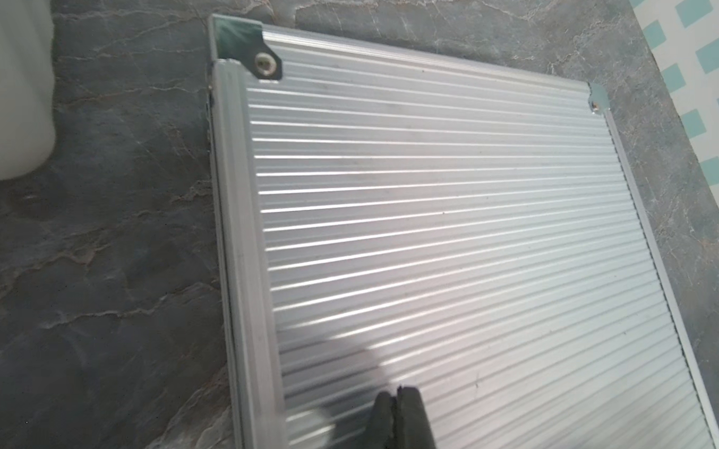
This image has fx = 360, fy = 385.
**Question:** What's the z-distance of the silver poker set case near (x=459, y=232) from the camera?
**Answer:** About 12.7 cm.

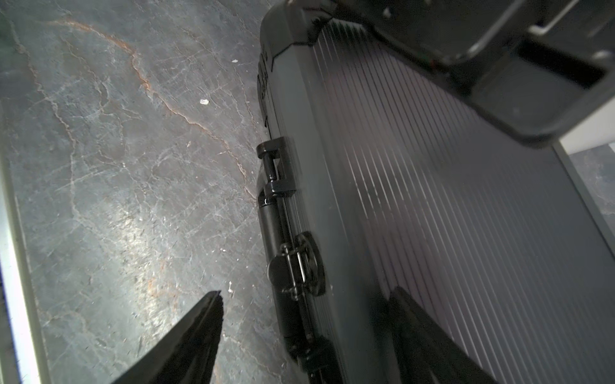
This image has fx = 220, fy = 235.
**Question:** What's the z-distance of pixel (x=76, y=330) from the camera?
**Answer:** About 14.7 cm.

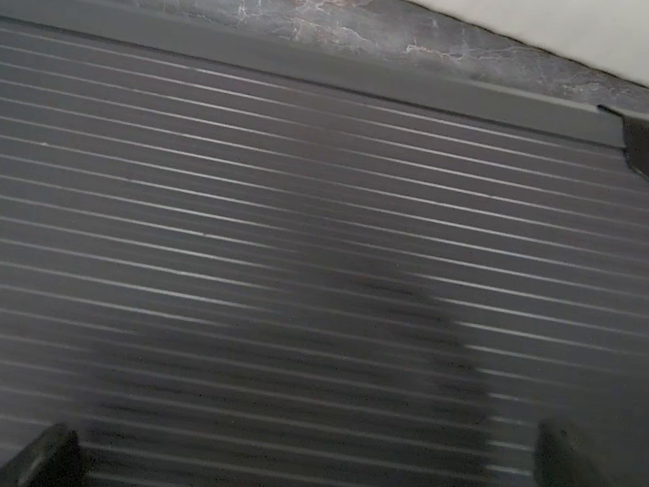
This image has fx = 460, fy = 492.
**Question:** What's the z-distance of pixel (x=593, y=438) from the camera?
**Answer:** About 11.9 cm.

